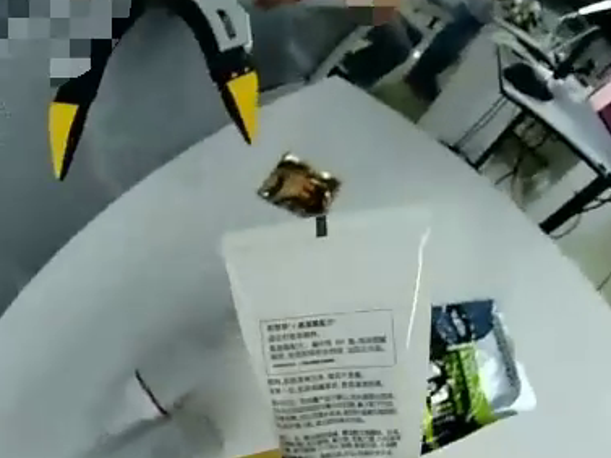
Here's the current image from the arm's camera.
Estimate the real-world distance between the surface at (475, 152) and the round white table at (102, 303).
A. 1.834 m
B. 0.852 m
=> A.
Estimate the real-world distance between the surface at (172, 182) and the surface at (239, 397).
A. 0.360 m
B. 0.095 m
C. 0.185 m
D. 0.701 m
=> C.
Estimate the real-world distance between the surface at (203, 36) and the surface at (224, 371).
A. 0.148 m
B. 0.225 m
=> B.
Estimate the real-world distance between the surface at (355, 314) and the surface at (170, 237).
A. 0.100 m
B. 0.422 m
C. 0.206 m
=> C.
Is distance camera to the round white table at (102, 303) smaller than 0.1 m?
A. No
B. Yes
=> A.
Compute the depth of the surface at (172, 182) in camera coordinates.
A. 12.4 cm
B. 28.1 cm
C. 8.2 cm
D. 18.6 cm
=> B.
